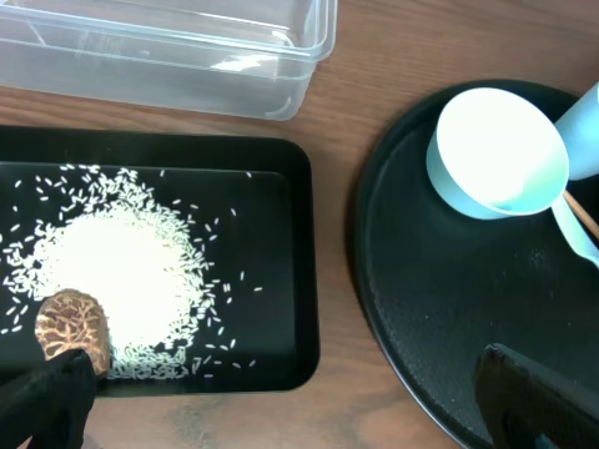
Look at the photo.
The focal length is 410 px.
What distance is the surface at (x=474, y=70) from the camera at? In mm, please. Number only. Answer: 437
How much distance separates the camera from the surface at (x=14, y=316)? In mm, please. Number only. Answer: 280
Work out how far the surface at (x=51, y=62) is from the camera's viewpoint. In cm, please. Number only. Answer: 30.2
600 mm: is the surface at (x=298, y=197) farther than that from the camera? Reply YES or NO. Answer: NO
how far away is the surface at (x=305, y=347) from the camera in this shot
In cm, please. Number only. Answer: 30.3
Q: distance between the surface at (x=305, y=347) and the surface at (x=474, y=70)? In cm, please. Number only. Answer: 34.3
